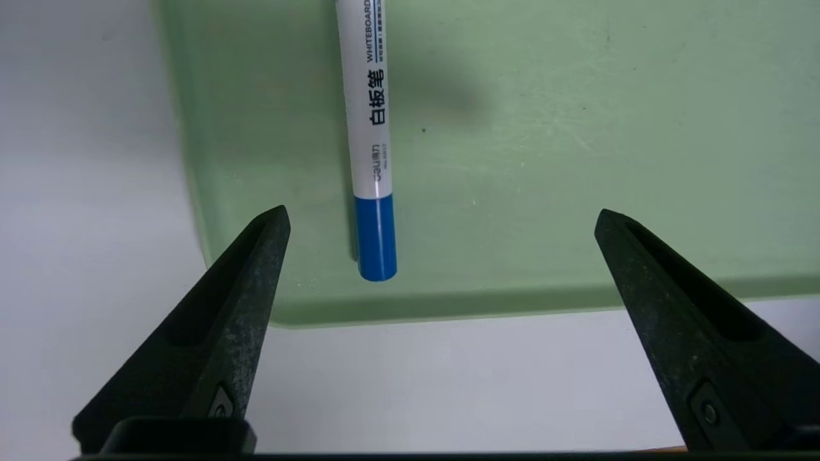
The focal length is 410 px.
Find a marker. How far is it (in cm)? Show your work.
Location: (371, 154)
Edge pixels: (348, 141), (388, 138)
Size in pixels = √((388 - 348)² + (141 - 138)²) = 40 px
Actual size ≈ 1.5 cm
Distance = focal length × actual size / size in pixels = 410 × 1.5 / 40 = 15.4 cm
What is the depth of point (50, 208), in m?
0.160
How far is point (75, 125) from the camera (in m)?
0.149
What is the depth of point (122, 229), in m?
0.168
